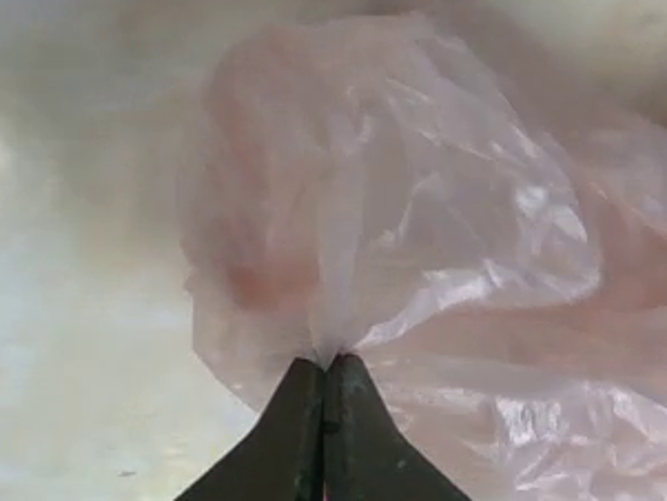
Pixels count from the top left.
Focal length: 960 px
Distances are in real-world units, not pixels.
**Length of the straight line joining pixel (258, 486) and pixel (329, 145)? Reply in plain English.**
Estimated: 7.1 cm.

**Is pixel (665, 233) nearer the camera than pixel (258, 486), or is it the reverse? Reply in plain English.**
Pixel (258, 486), I think.

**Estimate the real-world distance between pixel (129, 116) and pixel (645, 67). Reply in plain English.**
About 15.9 cm apart.

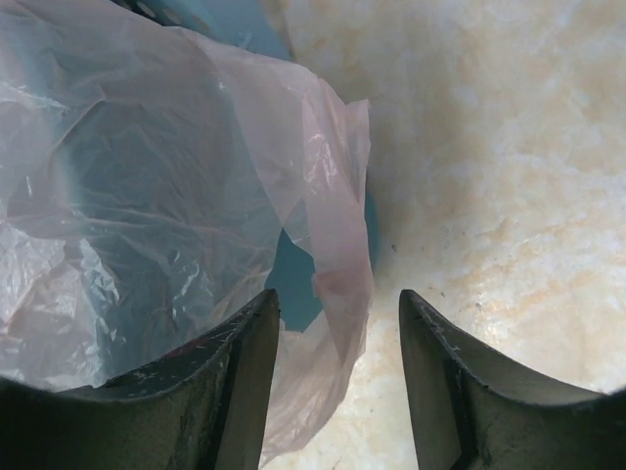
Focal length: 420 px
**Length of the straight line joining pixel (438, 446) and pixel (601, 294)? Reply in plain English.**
Estimated: 26.5 cm.

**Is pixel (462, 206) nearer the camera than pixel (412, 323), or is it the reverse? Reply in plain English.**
Pixel (412, 323), I think.

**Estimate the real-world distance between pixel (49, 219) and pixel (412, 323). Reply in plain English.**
About 9.9 cm apart.

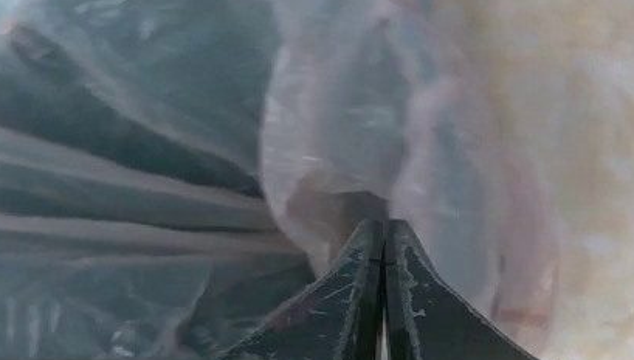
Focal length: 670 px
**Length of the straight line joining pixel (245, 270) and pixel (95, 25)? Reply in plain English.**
Estimated: 15.4 cm.

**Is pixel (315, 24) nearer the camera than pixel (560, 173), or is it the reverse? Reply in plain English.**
Pixel (315, 24), I think.

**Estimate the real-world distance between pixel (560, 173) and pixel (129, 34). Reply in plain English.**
About 30.8 cm apart.

